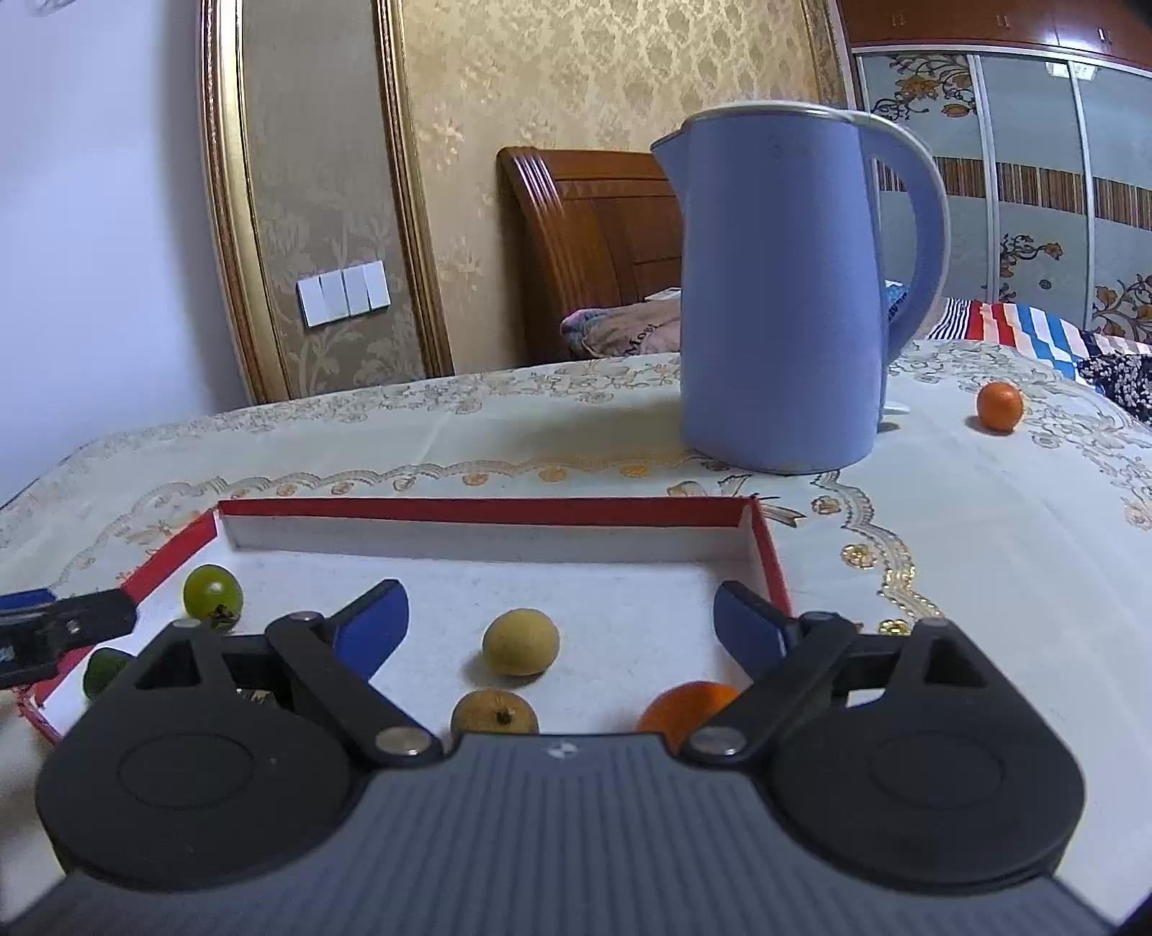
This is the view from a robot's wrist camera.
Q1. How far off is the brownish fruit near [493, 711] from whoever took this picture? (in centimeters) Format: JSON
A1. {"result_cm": 15.5}

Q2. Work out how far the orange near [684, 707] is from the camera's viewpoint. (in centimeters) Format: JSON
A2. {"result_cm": 14.3}

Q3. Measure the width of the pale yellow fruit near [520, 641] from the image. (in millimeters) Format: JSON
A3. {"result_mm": 29}

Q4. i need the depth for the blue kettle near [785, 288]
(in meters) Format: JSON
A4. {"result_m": 0.290}

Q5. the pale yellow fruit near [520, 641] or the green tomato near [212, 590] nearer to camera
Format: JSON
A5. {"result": "pale yellow fruit"}

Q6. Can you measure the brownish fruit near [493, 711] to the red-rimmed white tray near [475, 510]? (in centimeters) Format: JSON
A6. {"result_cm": 12.2}

